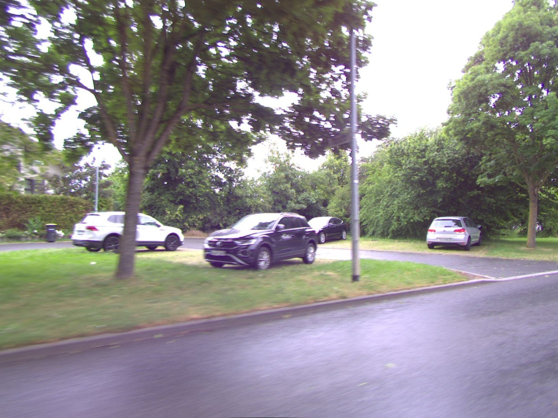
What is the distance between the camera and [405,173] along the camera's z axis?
19.3 metres

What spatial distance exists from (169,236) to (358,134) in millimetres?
10546

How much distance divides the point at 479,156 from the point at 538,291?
12.1 metres

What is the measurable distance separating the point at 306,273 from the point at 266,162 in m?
28.5

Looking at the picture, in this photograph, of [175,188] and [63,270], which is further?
[175,188]

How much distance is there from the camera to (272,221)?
11824mm

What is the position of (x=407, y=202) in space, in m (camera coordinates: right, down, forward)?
(7.74, -0.35, 20.99)

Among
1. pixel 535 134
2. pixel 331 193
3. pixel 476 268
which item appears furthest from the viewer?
pixel 331 193

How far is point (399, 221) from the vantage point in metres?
22.8

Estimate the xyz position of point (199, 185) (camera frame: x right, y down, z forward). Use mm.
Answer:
(-6348, -1793, 27279)

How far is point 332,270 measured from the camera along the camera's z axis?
29.2 ft

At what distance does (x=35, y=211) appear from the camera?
2183 cm

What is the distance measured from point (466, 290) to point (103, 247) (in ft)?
40.0

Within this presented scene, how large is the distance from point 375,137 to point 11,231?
2251 cm

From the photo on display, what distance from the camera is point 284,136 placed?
8200 millimetres

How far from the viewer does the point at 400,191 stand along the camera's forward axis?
70.6 ft

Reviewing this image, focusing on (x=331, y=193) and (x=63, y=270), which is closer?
(x=63, y=270)

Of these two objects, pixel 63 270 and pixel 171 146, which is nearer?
pixel 63 270

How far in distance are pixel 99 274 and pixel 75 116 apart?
3.41 metres

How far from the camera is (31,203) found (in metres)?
21.7

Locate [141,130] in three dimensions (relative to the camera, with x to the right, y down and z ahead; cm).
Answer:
(-271, -149, 668)

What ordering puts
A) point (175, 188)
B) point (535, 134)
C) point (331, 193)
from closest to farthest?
1. point (535, 134)
2. point (175, 188)
3. point (331, 193)

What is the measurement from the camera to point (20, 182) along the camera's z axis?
9.44 meters
